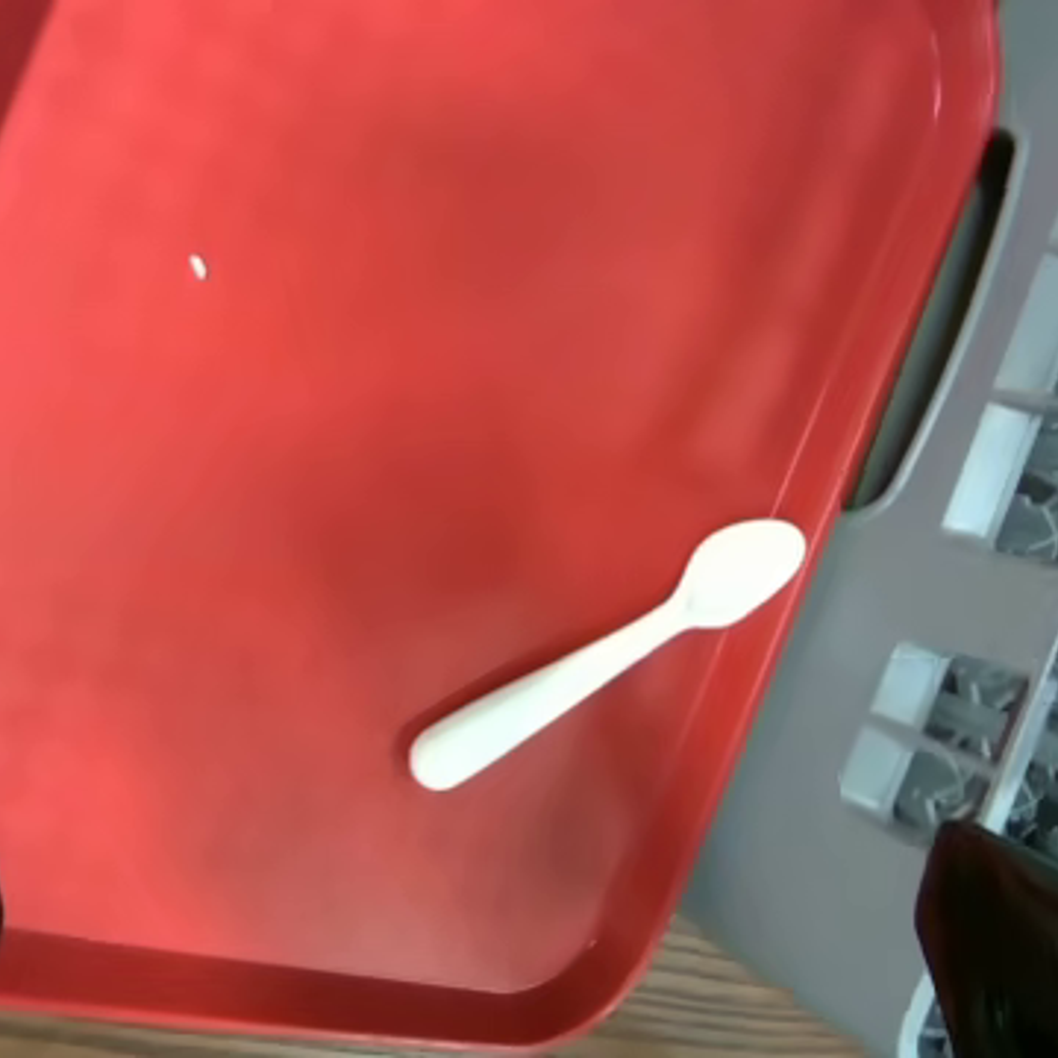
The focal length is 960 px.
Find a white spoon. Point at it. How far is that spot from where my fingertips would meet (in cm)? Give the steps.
Where the fingertips would meet: at (456, 868), depth ~ 9.5 cm
White spoon: at (747, 559), depth ~ 33.2 cm
Ahead = object depth - fingertip depth = 33.2 - 9.5 = 23.7 cm
Right of the fingertips ~ 9.9 cm
Down from the fingertips ~ -2.4 cm
Straight-line distance = sqrt(ahead**2 + right**2 + down**2) = sqrt(23.7**2 + 9.9**2 + (-2.4)**2) = 25.8 cm
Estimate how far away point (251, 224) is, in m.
0.251
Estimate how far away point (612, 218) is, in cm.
29.8
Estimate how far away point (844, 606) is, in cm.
33.7
